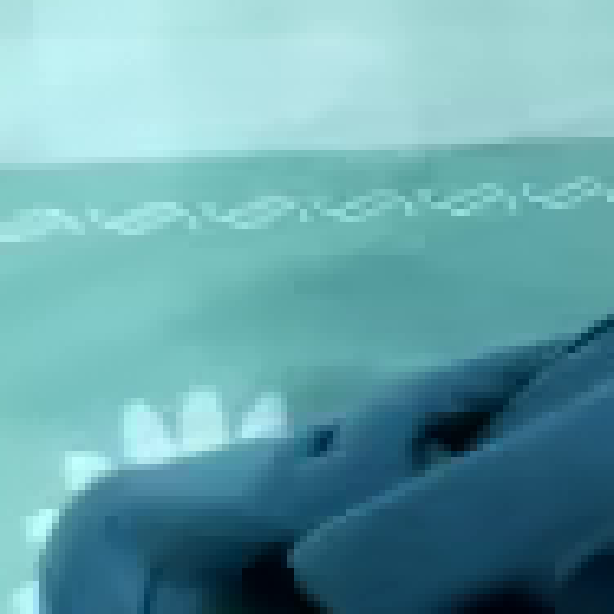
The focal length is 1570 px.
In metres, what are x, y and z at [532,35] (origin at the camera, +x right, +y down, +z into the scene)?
(0.073, -0.088, 0.509)

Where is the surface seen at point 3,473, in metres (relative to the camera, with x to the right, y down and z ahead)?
(-0.085, 0.047, 0.443)

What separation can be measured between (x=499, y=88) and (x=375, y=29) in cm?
4.4

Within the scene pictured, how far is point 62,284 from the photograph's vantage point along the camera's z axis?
0.458 metres

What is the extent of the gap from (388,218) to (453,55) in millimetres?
60

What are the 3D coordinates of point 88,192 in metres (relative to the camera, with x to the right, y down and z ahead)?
(-0.064, -0.033, 0.465)

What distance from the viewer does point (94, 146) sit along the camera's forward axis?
0.468 m

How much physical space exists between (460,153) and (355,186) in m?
0.037

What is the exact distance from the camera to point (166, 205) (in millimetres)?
470

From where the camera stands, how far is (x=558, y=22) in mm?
512

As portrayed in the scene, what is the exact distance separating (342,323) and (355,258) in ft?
0.069

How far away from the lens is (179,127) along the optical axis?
0.476 metres

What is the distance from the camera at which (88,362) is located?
0.455 metres

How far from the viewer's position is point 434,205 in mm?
489

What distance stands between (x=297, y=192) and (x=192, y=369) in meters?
0.064

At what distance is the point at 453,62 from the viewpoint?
50.1cm

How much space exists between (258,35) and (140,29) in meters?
0.036

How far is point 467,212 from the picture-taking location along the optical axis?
0.491 metres
